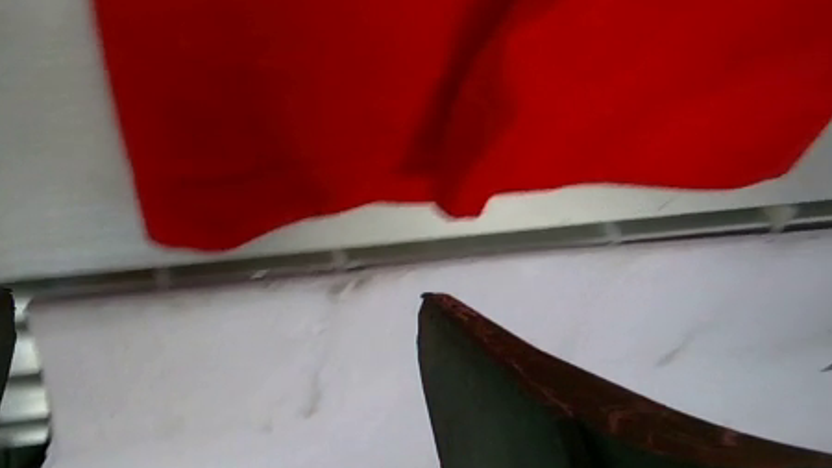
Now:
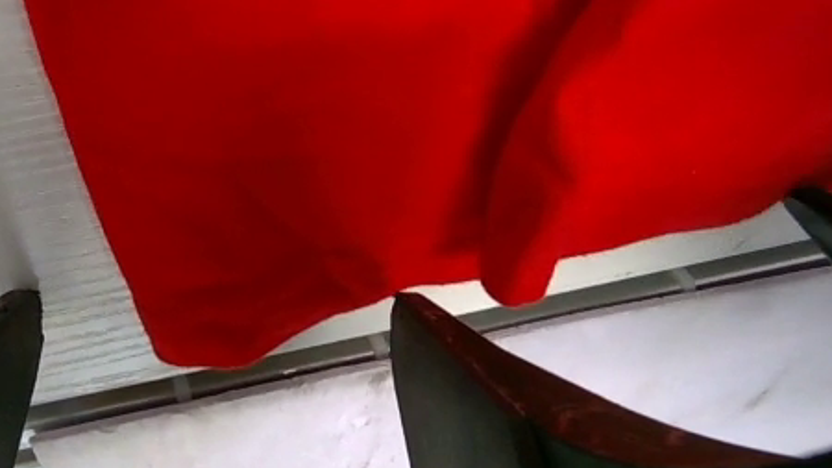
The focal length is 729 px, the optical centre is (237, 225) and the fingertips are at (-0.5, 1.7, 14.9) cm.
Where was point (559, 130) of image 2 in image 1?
[510, 76]
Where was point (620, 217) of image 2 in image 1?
[553, 164]
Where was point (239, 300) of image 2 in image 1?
[223, 197]
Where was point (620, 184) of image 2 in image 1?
[558, 130]
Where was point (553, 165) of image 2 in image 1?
[500, 108]
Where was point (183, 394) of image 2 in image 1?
[163, 284]
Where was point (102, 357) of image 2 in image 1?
[98, 239]
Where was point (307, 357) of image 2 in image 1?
[276, 262]
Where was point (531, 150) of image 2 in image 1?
[483, 91]
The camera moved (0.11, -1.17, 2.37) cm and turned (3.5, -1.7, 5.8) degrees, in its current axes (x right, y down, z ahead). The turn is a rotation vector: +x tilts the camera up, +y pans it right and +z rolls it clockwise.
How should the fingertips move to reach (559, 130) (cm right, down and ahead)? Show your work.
Same point in image 1: (510, 76)
Lens distortion: small
With the camera's turn undone = (510, 76) rotated by (-3.5, 1.7, -5.8) degrees = (517, 93)
Parallax in x = 517 - 559 = -42 px
Pixels from centre = 517 - 237 = 280 px
Depth = (focal length × move right - pixels from centre × move ahead) / parallax = (729 × 0.11 - 280 × 2.37) / (-42) = (80.19 - 663.6) / (-42) = -583.41 / (-42) = 13.9 cm
Right of the camera = (x - centre x) × depth / focal length = (559 - 237) × 13.9 / 729 = 6.1 cm
Down from the camera = (y - centre y) × depth / focal length = (130 - 225) × 13.9 / 729 = -1.8 cm
Offset = (right, down, depth) - fingertips = (6.1, -1.8, 13.9) - (-0.5, 1.7, 14.9) = (6.6, -3.5, -1.0) cm
Between the fingers? no
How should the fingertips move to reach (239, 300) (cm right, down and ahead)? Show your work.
Same point in image 1: (223, 197)
Lens distortion: small
With the camera's turn undone = (223, 197) rotated by (-3.5, 1.7, -5.8) degrees = (244, 242)
Parallax in y = 242 - 300 = -58 px
Pixels from centre = 242 - 225 = 17 px
Depth = (focal length × move down - pixels from centre × move ahead) / parallax = (729 × (-1.17) - 17 × 2.37) / (-58) = (-852.93 - 40.29) / (-58) = -893.22 / (-58) = 15.4 cm
Right of the camera = (x - centre x) × depth / focal length = (239 - 237) × 15.4 / 729 = 0.0 cm
Down from the camera = (y - centre y) × depth / focal length = (300 - 225) × 15.4 / 729 = 1.6 cm
Offset = (right, down, depth) - fingertips = (0.0, 1.6, 15.4) - (-0.5, 1.7, 14.9) = (0.5, -0.1, 0.5) cm
Between the fingers? yes
